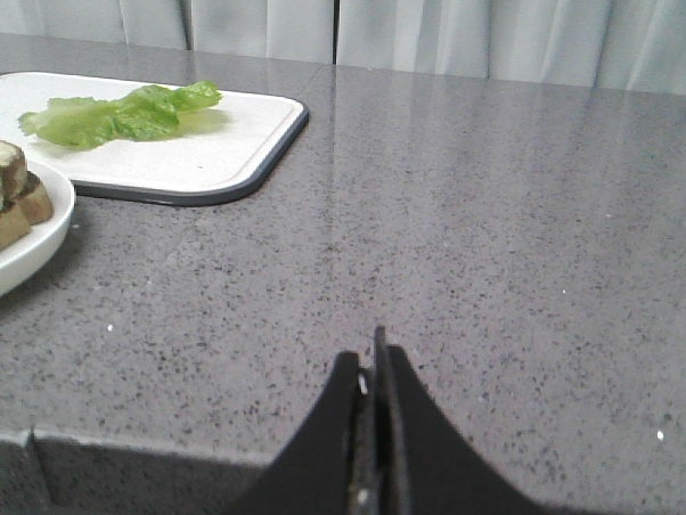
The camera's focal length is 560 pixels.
If the bread slice @ (34, 201) swapped spots with whatever lies at the centre of the frame, would the centre item head left or right?
left

If the bread slice @ (34, 201) were slid straight up to the top edge of the photo, would it still be in the right half?
no

